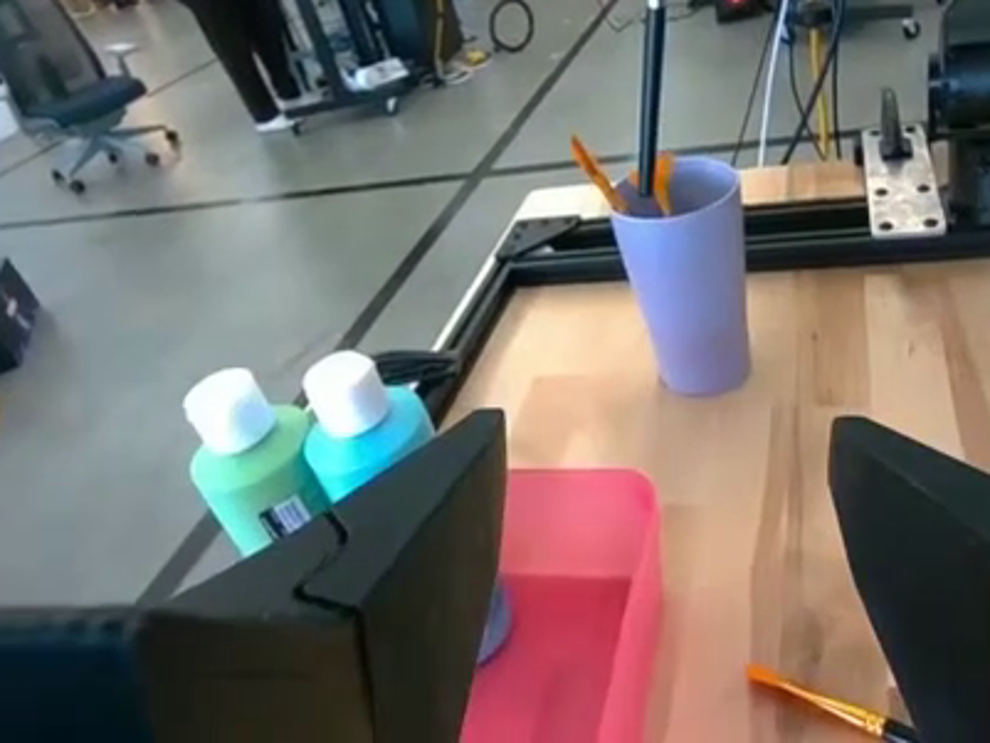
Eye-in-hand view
Question: The green bottle doesn't move. Which way, right or left, does the purple cup need to travel in the image to reach it?
Answer: Left.

Question: Based on this camera view, which vertical direction (down or up) increases the gripper's clearance from the green bottle?
Answer: Up.

Question: Which direction on screen, down or up, brings the purple cup to the green bottle?
Answer: Down.

